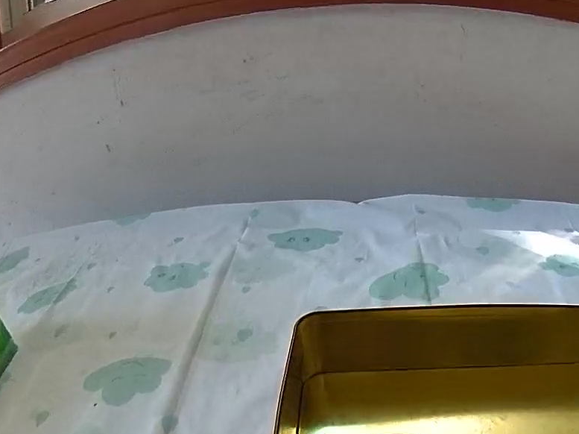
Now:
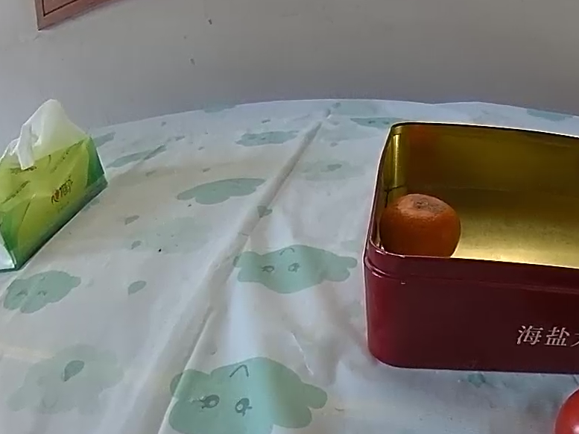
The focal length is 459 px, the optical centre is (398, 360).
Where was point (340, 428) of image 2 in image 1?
out of view
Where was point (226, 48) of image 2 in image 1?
[142, 134]
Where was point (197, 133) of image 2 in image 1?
[108, 261]
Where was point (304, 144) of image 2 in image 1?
[214, 289]
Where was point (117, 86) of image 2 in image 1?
[36, 176]
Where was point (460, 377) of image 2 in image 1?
out of view
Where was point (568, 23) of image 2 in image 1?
[513, 82]
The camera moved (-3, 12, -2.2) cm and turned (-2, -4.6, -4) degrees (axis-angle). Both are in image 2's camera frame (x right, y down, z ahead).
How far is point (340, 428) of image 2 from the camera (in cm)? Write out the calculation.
In image 1: out of view, so can't triangulate
Depth ≈ 16.5 cm
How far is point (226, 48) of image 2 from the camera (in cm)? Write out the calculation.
In image 1: (142, 134)
Lens distortion: too large to triangulate
Depth ≈ 54.8 cm
